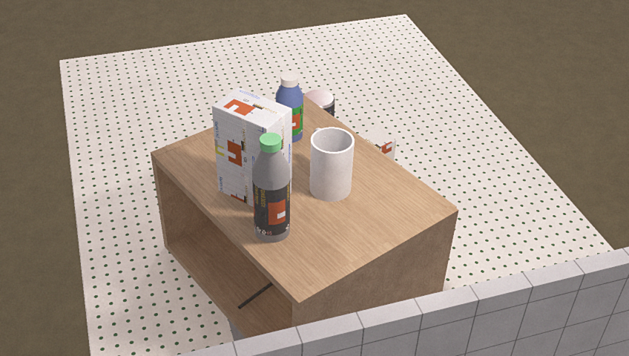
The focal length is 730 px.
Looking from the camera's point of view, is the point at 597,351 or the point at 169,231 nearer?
the point at 597,351

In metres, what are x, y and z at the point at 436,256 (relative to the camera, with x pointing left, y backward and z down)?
(-0.201, -1.203, 0.130)

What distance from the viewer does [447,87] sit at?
6.139ft

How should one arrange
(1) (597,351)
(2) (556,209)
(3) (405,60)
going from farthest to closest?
(3) (405,60)
(2) (556,209)
(1) (597,351)

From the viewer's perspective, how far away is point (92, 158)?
161.2 centimetres

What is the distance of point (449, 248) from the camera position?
3.992 feet

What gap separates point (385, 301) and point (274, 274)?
0.716 ft

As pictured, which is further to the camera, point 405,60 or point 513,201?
point 405,60

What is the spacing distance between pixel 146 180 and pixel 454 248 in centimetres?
65.8

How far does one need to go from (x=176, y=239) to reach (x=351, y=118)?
0.568 meters

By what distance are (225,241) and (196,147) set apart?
0.716 feet

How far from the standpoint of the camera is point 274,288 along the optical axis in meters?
1.312

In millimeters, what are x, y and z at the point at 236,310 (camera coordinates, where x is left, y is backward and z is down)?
(136, -1271, 230)

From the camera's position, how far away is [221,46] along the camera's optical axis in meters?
2.004

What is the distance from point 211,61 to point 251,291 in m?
0.832

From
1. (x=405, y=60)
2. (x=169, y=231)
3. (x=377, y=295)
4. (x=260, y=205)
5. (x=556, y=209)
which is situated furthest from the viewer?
(x=405, y=60)

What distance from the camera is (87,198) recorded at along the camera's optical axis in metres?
1.510

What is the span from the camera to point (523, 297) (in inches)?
28.54

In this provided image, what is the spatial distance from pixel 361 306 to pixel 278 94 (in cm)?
38.3

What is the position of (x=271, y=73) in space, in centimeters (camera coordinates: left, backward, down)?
(11.3, -190.3, -27.3)

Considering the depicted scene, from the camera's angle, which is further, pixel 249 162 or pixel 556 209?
pixel 556 209

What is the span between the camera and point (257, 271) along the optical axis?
134.4 centimetres

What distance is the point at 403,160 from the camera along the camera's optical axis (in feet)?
5.356
